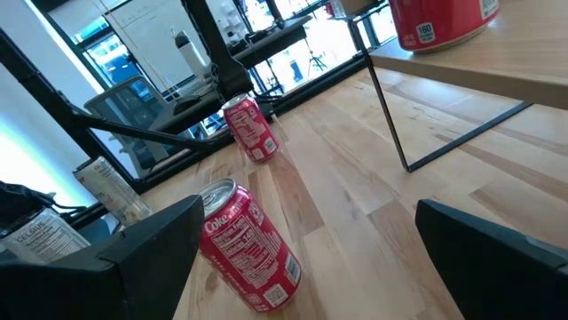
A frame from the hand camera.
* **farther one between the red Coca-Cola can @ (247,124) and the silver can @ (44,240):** The red Coca-Cola can.
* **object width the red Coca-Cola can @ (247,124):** 64 mm.
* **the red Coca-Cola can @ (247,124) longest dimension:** 127 mm.
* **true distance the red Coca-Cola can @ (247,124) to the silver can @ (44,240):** 325 mm.
